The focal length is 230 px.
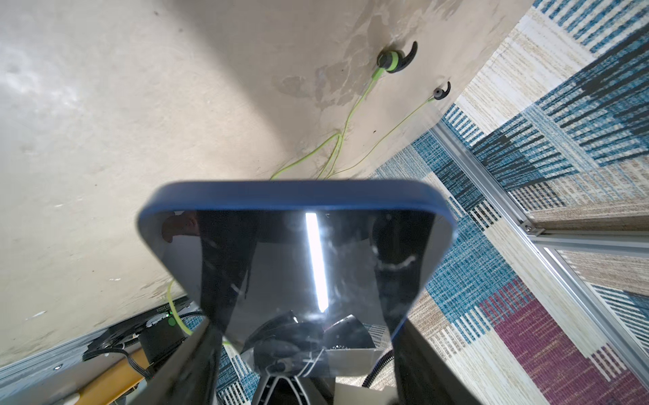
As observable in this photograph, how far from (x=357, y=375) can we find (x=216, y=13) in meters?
0.159

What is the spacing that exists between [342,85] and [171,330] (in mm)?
486

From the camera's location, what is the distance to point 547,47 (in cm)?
33.5

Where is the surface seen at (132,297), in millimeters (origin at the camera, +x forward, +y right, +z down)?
(278, -225, 117)

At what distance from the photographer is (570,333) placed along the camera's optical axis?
1.824ft

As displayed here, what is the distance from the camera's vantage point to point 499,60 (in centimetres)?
40.1

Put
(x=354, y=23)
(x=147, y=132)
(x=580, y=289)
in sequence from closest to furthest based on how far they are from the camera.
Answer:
(x=147, y=132) < (x=354, y=23) < (x=580, y=289)

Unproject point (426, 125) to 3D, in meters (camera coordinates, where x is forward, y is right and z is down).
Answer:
(0.563, 0.277, -0.167)

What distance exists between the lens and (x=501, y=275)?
597 millimetres

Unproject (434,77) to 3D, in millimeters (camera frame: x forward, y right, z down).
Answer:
(298, 158, -148)

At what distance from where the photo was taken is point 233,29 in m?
0.094

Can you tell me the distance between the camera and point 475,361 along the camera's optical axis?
58.5cm

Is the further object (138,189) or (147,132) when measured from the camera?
(138,189)

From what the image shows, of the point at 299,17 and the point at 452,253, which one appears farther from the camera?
the point at 452,253

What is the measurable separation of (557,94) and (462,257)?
1.318 ft

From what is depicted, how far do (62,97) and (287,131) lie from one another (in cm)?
12.7

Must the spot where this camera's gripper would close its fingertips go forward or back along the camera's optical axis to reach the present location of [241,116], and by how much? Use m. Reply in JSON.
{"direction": "forward", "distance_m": 0.044}

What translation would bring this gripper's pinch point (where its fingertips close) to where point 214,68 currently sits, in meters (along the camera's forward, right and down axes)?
(0.008, -0.046, -0.105)

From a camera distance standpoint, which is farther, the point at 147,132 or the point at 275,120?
the point at 275,120

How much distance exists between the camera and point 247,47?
105 millimetres

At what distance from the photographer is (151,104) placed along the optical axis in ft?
0.324

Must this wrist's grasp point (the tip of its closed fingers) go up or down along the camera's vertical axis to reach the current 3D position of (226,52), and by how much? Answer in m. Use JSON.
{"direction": "up", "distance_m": 0.110}

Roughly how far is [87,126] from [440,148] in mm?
737

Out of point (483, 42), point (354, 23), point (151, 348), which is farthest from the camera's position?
point (151, 348)

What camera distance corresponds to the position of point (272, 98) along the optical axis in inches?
5.63

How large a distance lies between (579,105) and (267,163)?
48.2 centimetres

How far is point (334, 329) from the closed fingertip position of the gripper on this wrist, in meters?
0.012
